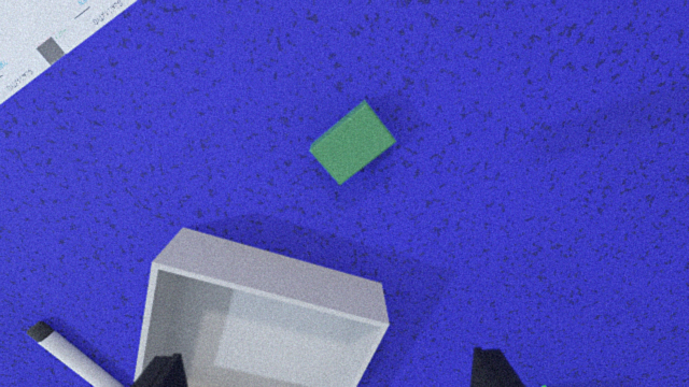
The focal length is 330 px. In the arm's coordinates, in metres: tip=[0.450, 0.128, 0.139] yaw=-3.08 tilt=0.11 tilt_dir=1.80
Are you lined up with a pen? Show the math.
Pen: pixel (71, 356)
Going straight down, the gripper lands at: (333, 203)
Offset right in the picture ≈ -0.190 m
Offset up in the picture ≈ -0.109 m
Picture right, in the arm's axes = (cos(yaw), sin(yaw)) = (cos(-3.08), sin(-3.08)) = (-0.998, -0.062)
Picture up, in the arm's axes = (-sin(yaw), cos(yaw)) = (0.062, -0.998)
Move = offset right · picture right + offset up · picture up = -0.190 · (-0.998, -0.062) + (-0.109) · (0.062, -0.998) = (0.183, 0.121) m
Goal = tip + move = (0.450, 0.128) + (0.183, 0.121) = (0.633, 0.249) m
Distance to move = √(0.183² + 0.121²) = 0.219 m
Lined up (within 0.02 m)? 0.219 ≥ 0.02, so no
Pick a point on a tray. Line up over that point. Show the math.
Tray: pixel (255, 325)
Going straight down, the gripper lands at: (333, 203)
Offset right in the picture ≈ -0.059 m
Offset up in the picture ≈ -0.091 m
Picture right, in the arm's axes = (cos(yaw), sin(yaw)) = (cos(-3.08), sin(-3.08)) = (-0.998, -0.062)
Picture up, in the arm's axes = (-sin(yaw), cos(yaw)) = (0.062, -0.998)
Move = offset right · picture right + offset up · picture up = -0.059 · (-0.998, -0.062) + (-0.091) · (0.062, -0.998) = (0.053, 0.094) m
Goal = tip + move = (0.450, 0.128) + (0.053, 0.094) = (0.503, 0.222) m
Distance to move = √(0.053² + 0.094²) = 0.108 m
Lined up already (within 0.02 m)? 0.108 ≥ 0.02, so no
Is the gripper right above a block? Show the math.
Block: pixel (352, 143)
Going straight down, the gripper lands at: (333, 203)
Offset right in the picture ≈ 0.012 m
Offset up in the picture ≈ 0.039 m
Picture right, in the arm's axes = (cos(yaw), sin(yaw)) = (cos(-3.08), sin(-3.08)) = (-0.998, -0.062)
Picture up, in the arm's axes = (-sin(yaw), cos(yaw)) = (0.062, -0.998)
Move = offset right · picture right + offset up · picture up = 0.012 · (-0.998, -0.062) + 0.039 · (0.062, -0.998) = (-0.010, -0.040) m
Goal = tip + move = (0.450, 0.128) + (-0.010, -0.040) = (0.440, 0.088) m
Distance to move = √((-0.010)² + (-0.040)²) = 0.041 m
Lined up (within 0.02 m)? 0.041 ≥ 0.02, so no
